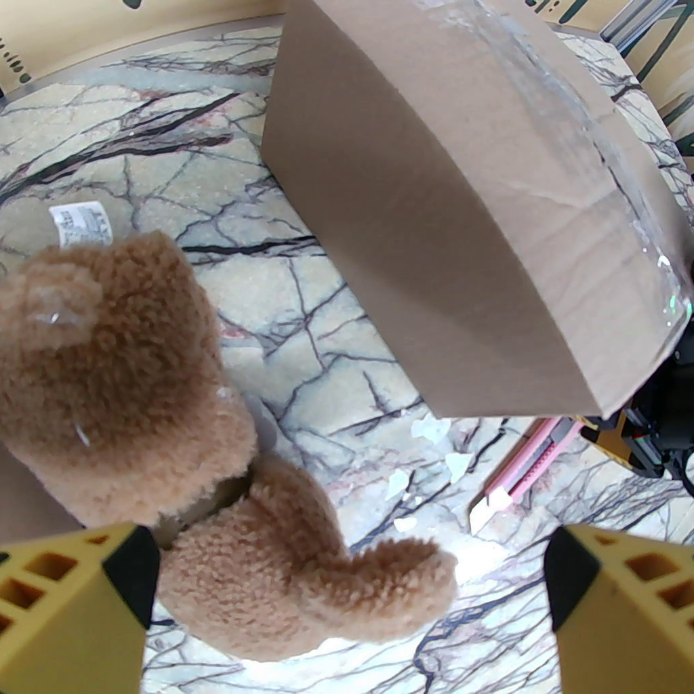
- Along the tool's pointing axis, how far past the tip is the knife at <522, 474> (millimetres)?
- 160 millimetres
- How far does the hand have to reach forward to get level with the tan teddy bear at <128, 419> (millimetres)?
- 57 millimetres
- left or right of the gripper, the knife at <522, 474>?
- right
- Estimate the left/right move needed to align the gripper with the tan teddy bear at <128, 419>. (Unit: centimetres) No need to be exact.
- left: 7 centimetres
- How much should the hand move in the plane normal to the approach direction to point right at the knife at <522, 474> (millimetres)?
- right: 138 millimetres and down: 151 millimetres
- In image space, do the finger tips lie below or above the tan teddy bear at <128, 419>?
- below
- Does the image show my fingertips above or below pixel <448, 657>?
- above
